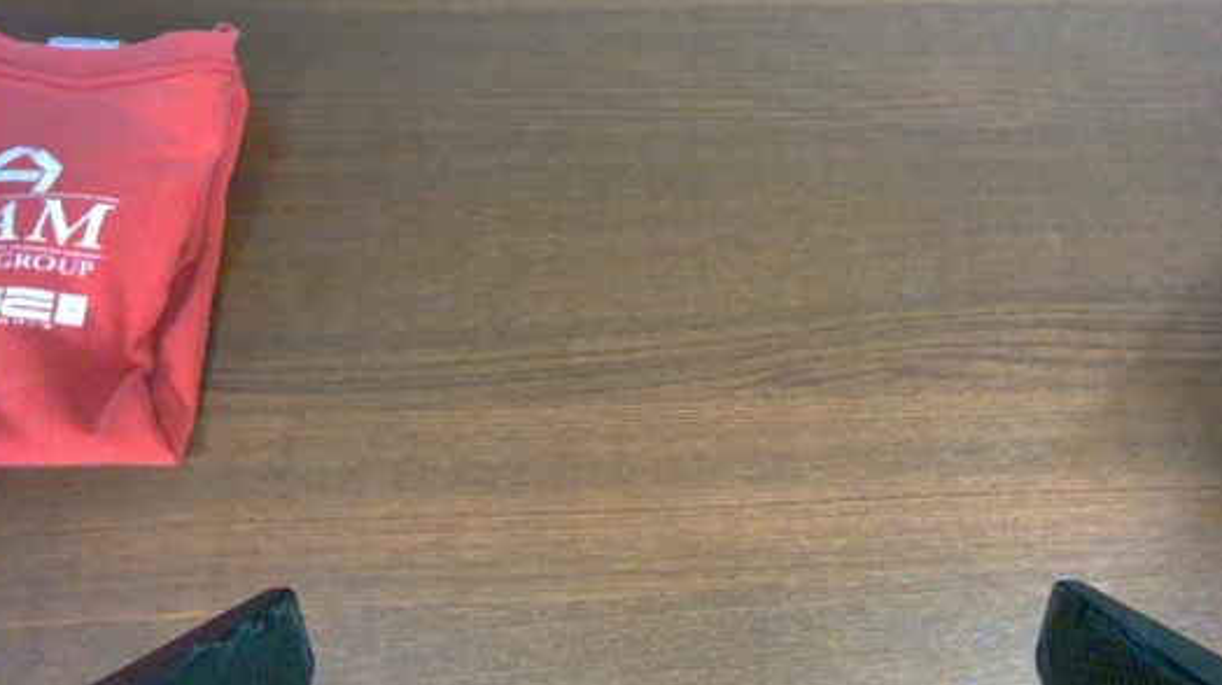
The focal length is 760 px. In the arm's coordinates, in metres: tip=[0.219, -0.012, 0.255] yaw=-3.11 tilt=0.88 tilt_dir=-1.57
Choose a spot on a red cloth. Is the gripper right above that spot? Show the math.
Red cloth: pixel (85, 136)
Spot straight below the gripper: (655, 675)
Error right in the image ≈ -0.293 m
Error up in the image ≈ 0.248 m
Image right, in the arm's axes = (cos(yaw), sin(yaw)) = (cos(-3.11), sin(-3.11)) = (-1.000, -0.032)
Image up, in the arm's axes = (-sin(yaw), cos(yaw)) = (0.032, -1.000)
Move = error right · image right + error up · image up = -0.293 · (-1.000, -0.032) + 0.248 · (0.032, -1.000) = (0.301, -0.239) m
New position = tip + move = (0.219, -0.012) + (0.301, -0.239) = (0.520, -0.251) m
Length of the move = √(0.301² + (-0.239)²) = 0.384 m
Lined up (within 0.02 m)? 0.384 ≥ 0.02, so no
